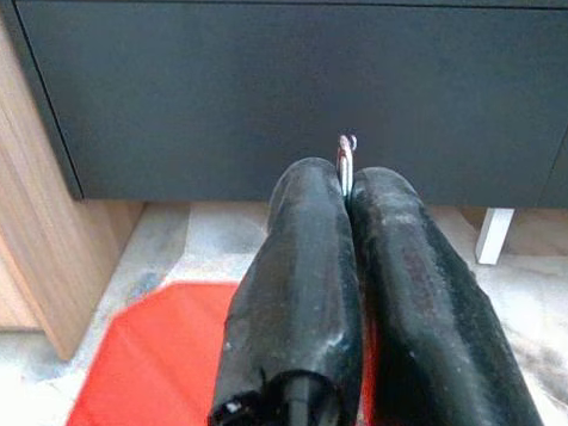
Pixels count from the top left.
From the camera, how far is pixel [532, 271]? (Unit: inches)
I'd say 38.7in.
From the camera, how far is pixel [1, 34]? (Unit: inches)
I'd say 26.1in.
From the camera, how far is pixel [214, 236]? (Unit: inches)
I'd say 44.0in.
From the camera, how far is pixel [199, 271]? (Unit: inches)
I'd say 40.6in.
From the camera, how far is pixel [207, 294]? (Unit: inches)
I'd say 14.0in.
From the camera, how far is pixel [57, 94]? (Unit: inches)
I'd say 28.5in.
